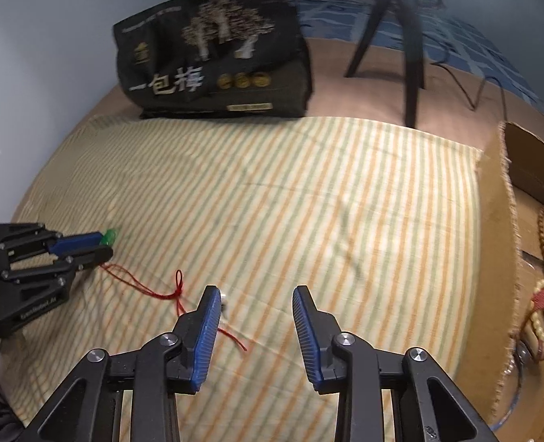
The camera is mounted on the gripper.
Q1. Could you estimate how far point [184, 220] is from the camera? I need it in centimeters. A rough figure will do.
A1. 19 cm.

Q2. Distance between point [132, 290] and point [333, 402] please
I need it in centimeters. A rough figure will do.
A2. 16 cm.

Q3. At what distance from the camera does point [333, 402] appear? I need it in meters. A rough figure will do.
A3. 0.11 m.

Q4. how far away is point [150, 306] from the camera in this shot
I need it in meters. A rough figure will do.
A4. 0.16 m.

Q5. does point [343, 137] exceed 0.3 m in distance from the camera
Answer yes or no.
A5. No.

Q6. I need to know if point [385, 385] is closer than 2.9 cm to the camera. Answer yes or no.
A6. No.

